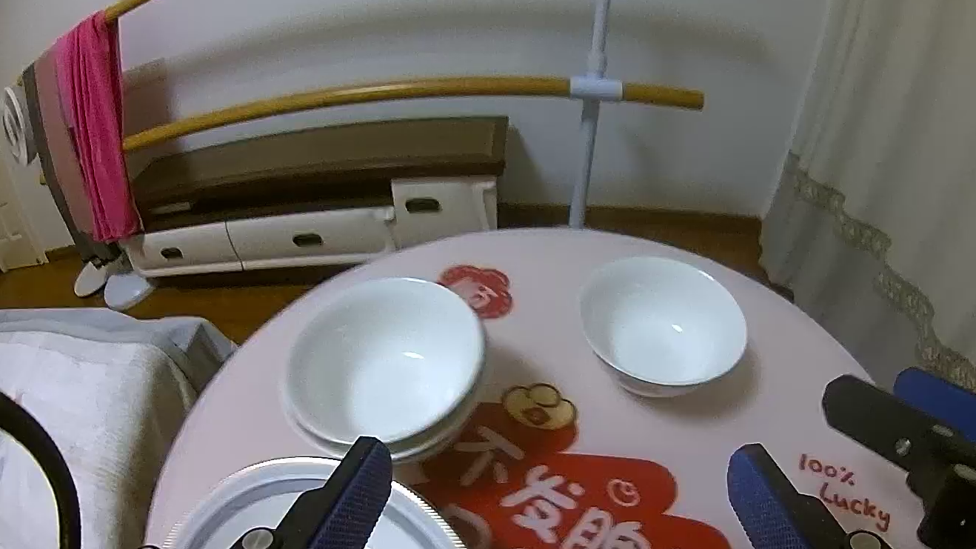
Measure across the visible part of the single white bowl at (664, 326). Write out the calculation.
True size ≈ 11.7 cm
Opposite edges: (593, 349), (731, 295)
Size in the image = √((731 - 593)² + (349 - 295)²) = 148 px
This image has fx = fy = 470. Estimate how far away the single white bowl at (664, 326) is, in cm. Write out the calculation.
Distance from the camera = focal length · true size / size in the image = 470 · 11.7 / 148 = 37.2 cm
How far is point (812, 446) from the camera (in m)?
0.333
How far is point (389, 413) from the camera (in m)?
0.287
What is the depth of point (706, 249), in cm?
168.0
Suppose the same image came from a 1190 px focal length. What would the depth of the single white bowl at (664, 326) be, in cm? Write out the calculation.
Distance from the camera = focal length · true size / size in the image = 1190 · 11.7 / 148 = 94.1 cm
